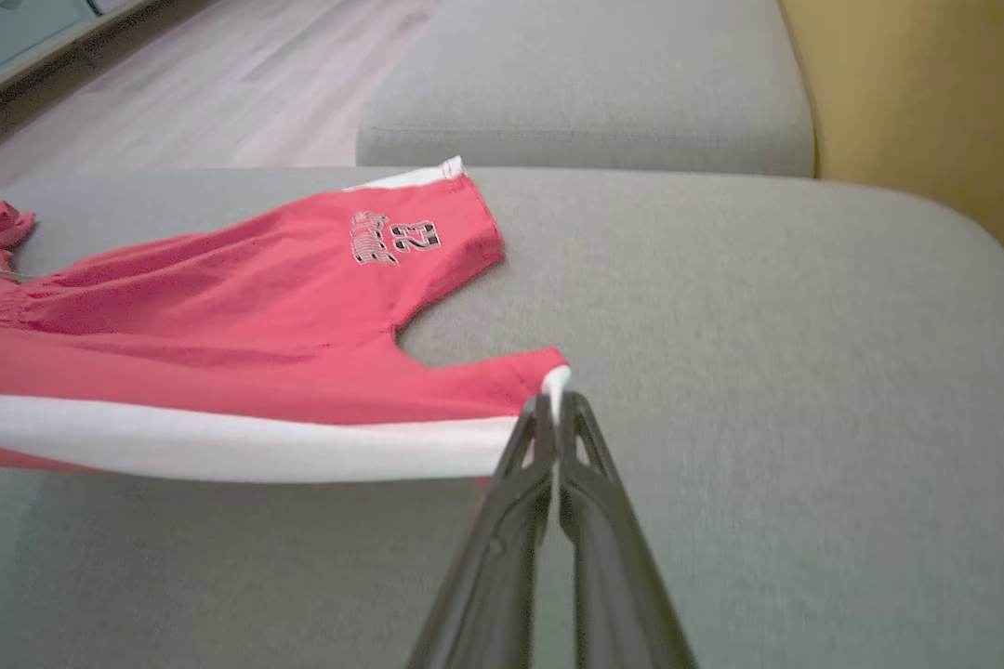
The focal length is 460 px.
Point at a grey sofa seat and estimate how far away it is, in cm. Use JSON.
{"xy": [626, 85], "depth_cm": 51.2}
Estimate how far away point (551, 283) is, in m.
0.302
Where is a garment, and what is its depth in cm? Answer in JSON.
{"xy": [191, 359], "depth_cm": 24.7}
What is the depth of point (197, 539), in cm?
22.6
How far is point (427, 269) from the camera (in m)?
0.302
